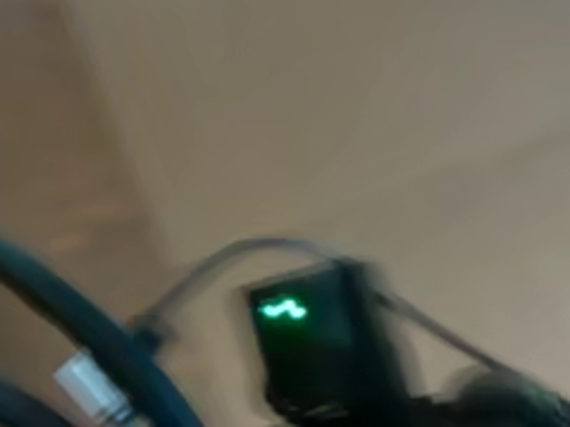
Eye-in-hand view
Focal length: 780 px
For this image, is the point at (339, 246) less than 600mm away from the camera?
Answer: no
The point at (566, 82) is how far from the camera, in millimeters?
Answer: approx. 823mm
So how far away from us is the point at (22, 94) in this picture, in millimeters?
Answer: approx. 746mm
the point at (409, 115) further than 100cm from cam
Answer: no
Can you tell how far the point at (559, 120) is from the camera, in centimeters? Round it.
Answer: approx. 83cm
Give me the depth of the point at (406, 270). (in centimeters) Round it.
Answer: approx. 87cm
